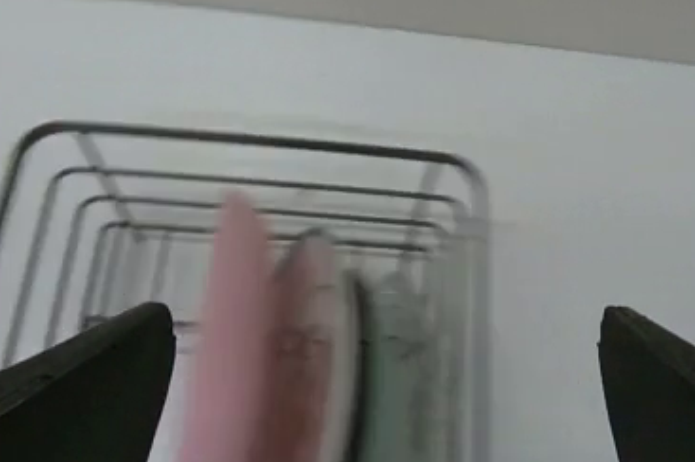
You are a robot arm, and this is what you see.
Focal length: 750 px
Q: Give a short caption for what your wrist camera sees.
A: Wire rack on white surface
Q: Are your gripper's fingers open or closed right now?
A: The gripper's fingers are wide open.
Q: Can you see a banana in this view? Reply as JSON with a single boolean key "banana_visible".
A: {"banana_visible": false}
Q: Do you know how far the fingertips are from the plain pink round plate at 222,404?
A: ~159 mm
